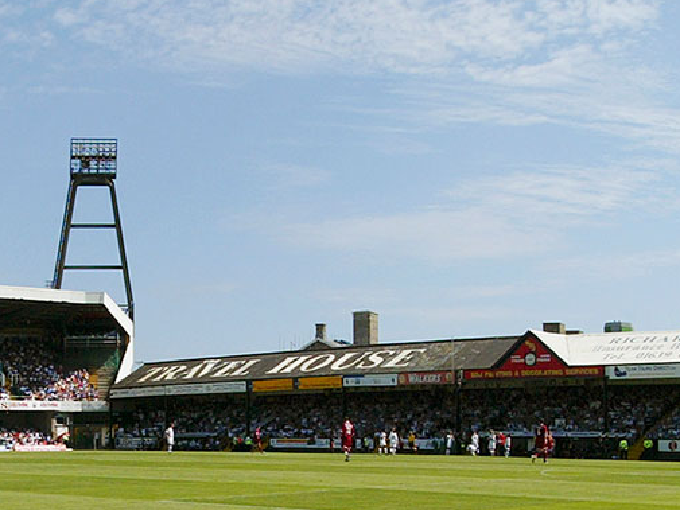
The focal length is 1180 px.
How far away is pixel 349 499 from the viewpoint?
2325 cm

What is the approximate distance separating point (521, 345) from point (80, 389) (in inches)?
1295

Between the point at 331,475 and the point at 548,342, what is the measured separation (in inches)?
971

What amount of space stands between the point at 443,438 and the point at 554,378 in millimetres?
7231

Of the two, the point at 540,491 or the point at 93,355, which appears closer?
the point at 540,491

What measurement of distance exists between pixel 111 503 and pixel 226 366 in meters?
47.3

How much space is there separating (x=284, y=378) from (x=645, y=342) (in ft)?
65.2

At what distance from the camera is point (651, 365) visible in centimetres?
5061

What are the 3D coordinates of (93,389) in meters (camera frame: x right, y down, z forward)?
(-15.79, 8.71, 76.66)

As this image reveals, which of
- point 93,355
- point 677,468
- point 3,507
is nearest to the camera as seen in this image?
point 3,507

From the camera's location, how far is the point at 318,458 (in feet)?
155

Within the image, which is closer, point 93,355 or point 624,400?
point 624,400

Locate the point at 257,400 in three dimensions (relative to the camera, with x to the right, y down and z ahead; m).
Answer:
(-4.96, 8.88, 71.88)

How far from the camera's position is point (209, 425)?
2760 inches

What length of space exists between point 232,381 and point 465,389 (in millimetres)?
13264

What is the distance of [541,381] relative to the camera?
54.2 metres

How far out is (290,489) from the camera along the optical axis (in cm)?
2655

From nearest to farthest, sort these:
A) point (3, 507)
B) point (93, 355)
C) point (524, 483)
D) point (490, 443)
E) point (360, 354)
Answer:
point (3, 507)
point (524, 483)
point (490, 443)
point (360, 354)
point (93, 355)

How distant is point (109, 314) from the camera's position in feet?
251

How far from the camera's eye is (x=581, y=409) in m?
55.4

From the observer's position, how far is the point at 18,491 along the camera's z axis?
2655cm

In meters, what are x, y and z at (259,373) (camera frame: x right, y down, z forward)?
(-4.47, 6.64, 65.92)

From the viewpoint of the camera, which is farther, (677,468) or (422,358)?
(422,358)
